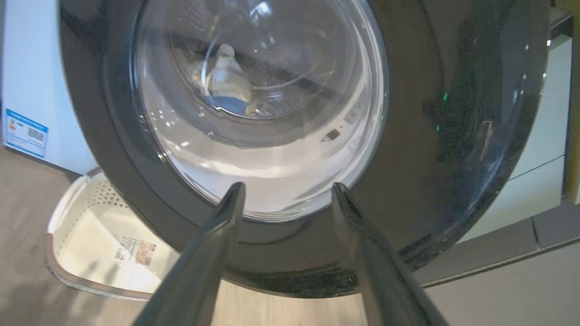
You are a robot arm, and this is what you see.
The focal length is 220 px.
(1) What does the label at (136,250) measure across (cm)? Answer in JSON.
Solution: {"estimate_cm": 5.0}
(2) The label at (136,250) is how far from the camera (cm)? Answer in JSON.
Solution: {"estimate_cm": 50.5}
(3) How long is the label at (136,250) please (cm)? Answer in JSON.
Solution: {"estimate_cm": 7.9}
